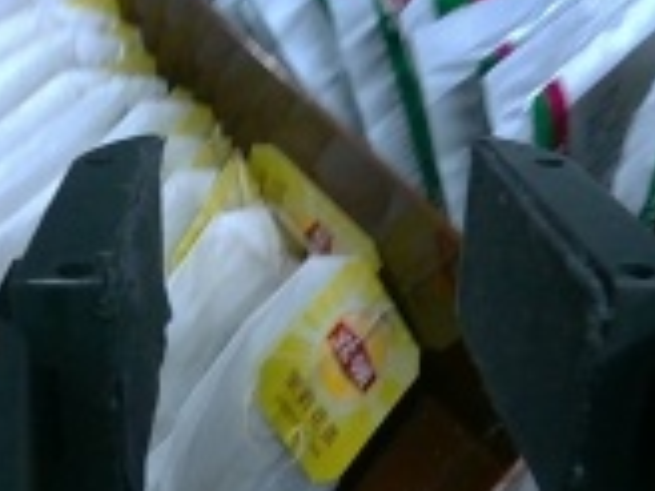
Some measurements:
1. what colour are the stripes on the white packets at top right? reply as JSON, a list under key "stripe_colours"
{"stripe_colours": ["green", "red"]}
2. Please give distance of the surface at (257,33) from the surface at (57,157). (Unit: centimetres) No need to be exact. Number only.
4
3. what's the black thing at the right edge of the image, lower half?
a gripper finger
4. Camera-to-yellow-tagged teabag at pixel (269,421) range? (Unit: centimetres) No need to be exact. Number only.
13
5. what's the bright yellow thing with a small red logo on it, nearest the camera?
a teabag tag
